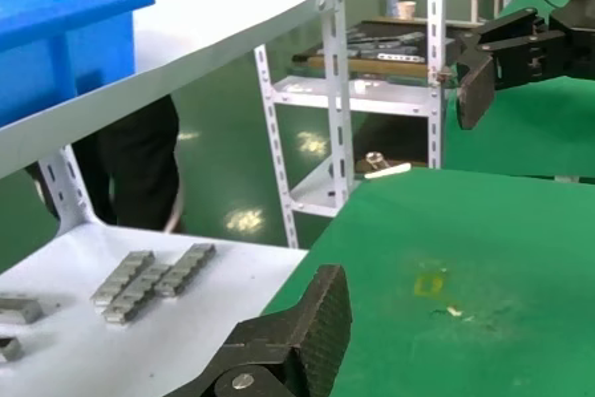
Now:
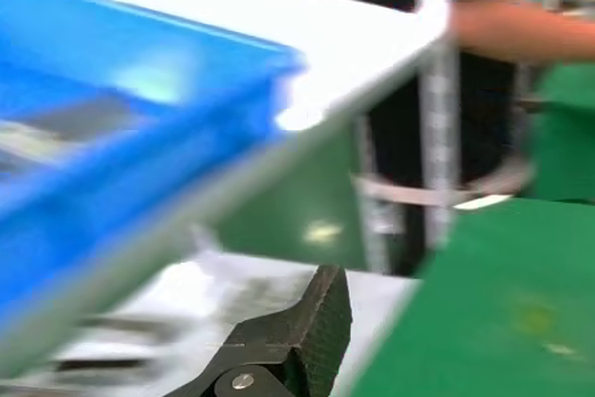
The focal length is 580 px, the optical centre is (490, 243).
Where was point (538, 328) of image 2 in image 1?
[435, 292]
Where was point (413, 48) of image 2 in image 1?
[301, 0]
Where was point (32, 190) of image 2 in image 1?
out of view
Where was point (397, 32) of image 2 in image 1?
out of view
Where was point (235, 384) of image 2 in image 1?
on the gripper
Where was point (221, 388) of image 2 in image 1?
on the gripper
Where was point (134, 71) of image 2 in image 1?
out of view
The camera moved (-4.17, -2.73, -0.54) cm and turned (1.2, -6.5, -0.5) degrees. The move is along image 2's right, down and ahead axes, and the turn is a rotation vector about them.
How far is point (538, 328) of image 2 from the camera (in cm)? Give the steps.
In image 1: (435, 292)
Lens distortion: small
Without the rotation = (435, 292) rotated by (-1.2, 6.5, 0.5) degrees = (500, 304)
Disparity in x = 500 - 538 = -38 px
Pixels from centre = 500 - 490 = 10 px
Depth = (focal length * move right - pixels from centre * move ahead) / disparity = (580 * (-4.17) - 10 * (-0.54)) / (-38) = (-2418.6 - (-5.4)) / (-38) = -2413.2 / (-38) = 63.5 cm
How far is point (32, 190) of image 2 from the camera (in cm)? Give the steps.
In image 1: out of view, so can't triangulate
Estimated depth: about 24.0 cm
